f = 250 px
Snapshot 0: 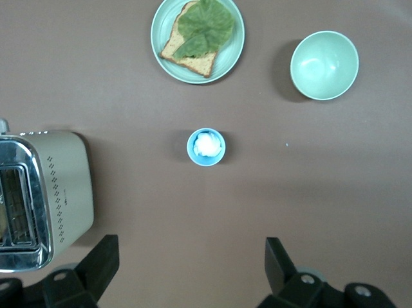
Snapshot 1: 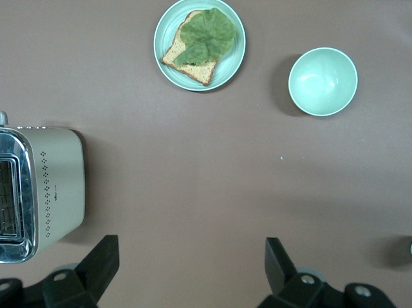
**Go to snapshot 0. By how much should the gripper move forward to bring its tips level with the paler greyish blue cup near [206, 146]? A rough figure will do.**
About 389 millimetres

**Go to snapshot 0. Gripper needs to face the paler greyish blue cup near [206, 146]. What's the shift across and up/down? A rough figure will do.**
Right by 6 millimetres / up by 51 millimetres

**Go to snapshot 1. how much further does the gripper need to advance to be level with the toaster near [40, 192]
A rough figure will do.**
About 288 millimetres

